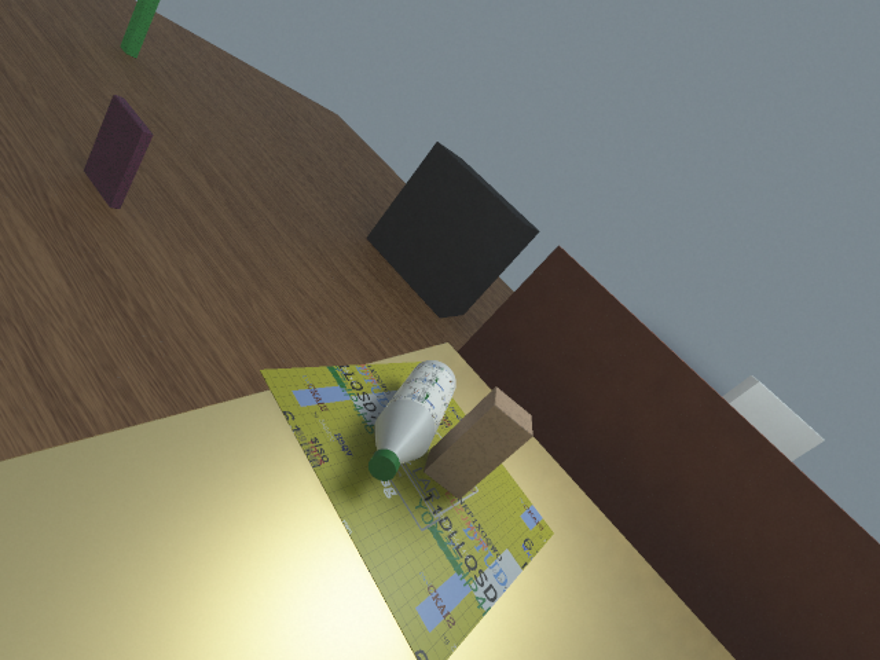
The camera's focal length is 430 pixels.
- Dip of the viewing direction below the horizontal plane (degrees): 21 deg
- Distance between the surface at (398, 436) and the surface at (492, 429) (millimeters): 111 mm
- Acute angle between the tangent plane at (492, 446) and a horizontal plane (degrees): 90 deg
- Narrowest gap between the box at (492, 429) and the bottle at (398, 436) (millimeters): 15 mm
